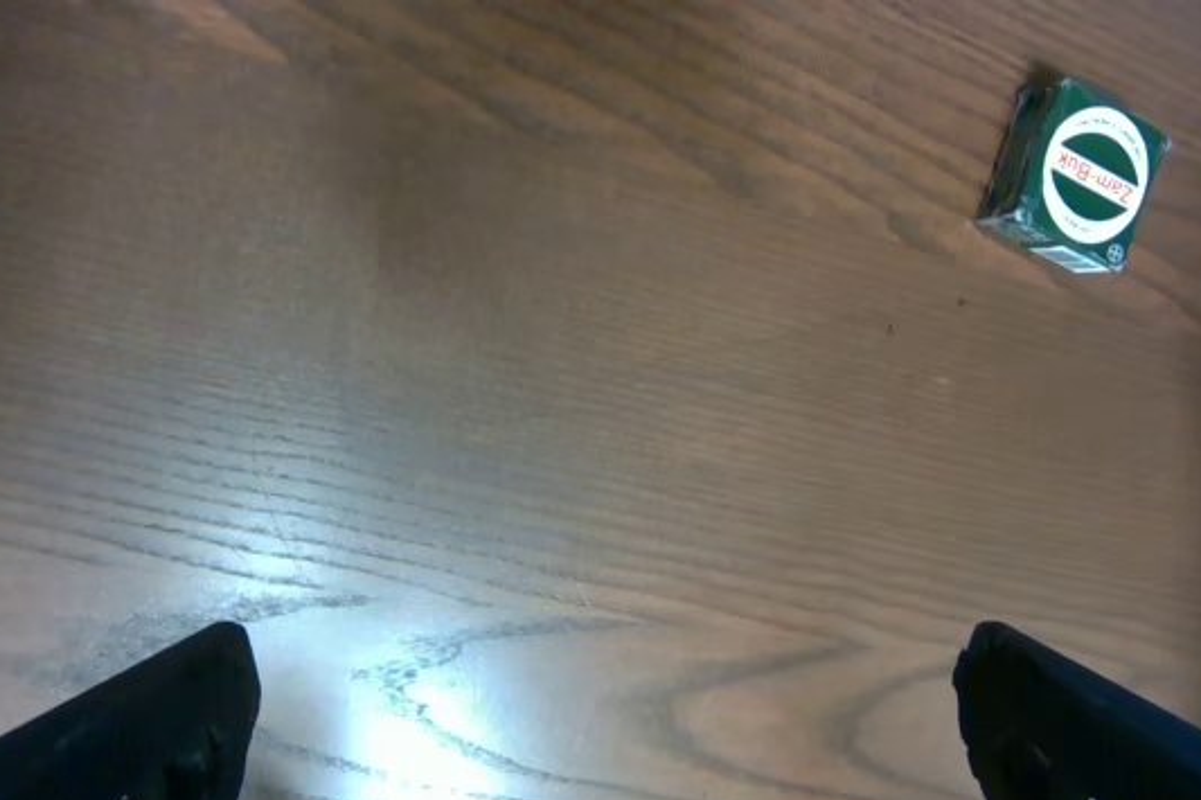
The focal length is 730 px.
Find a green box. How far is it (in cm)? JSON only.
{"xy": [1082, 154], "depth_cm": 30.7}
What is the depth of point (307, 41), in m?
0.25
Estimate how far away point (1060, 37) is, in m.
0.33
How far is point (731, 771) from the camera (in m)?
0.33
